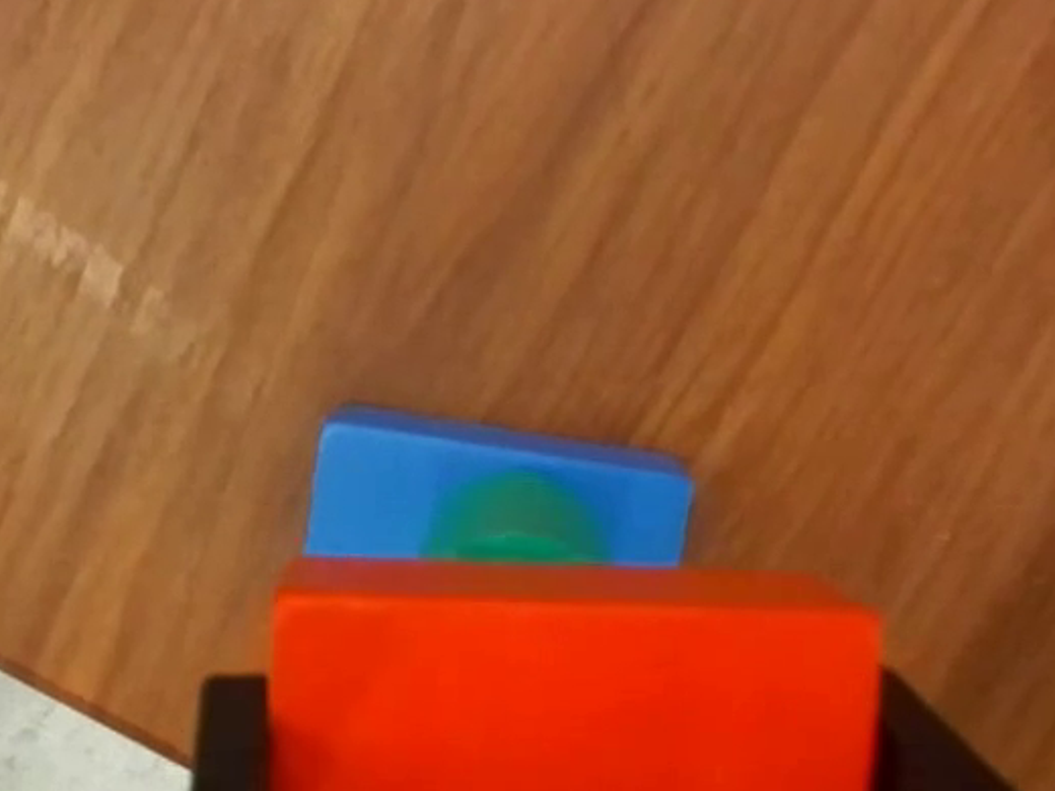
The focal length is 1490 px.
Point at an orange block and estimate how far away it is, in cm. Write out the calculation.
Pixel: (585, 725)
Edge pixels: (270, 709), (872, 738)
Size in pixels = sqrt((872 - 270)^2 + (738 - 709)^2) = 603 px
True size: about 5.9 cm
Distance = focal length * true size / size in pixels = 1490 * 5.9 / 603 = 14.6 cm
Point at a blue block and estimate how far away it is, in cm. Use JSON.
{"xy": [396, 457], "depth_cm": 23.2}
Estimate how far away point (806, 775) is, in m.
0.15
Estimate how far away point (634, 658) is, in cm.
14.5
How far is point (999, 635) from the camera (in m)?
0.25
